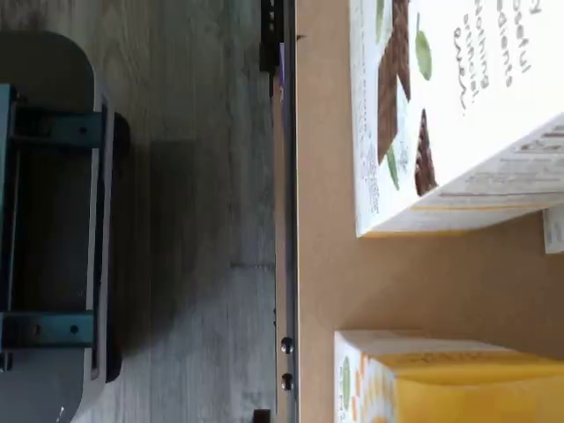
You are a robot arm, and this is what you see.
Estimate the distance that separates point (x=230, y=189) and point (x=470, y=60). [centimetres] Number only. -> 89.8
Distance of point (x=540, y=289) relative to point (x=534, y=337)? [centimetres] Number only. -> 2.3
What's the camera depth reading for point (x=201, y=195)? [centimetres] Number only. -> 99.1
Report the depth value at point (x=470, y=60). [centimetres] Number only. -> 11.0
